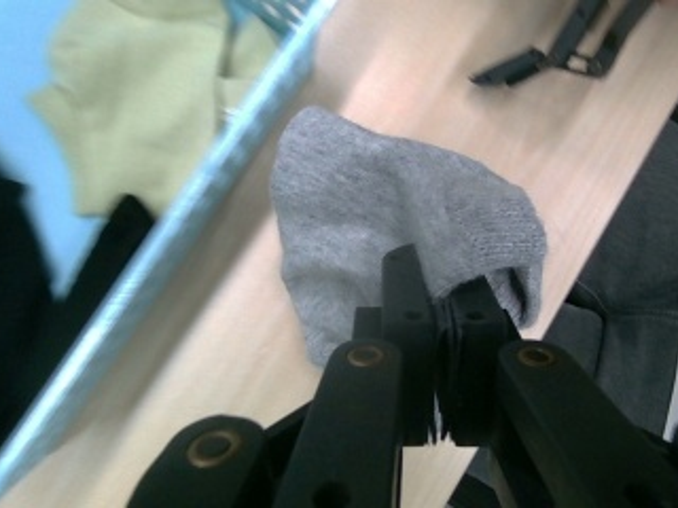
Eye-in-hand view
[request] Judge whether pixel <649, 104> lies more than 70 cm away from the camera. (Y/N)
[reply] N.
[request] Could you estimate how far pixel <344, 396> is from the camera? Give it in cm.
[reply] 6.2 cm.
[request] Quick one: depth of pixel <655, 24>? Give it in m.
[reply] 0.284 m.
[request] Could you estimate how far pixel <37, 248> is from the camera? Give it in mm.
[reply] 255 mm.
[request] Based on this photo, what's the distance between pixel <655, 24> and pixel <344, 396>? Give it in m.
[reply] 0.349 m.
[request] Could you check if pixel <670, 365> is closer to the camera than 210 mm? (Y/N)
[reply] N.
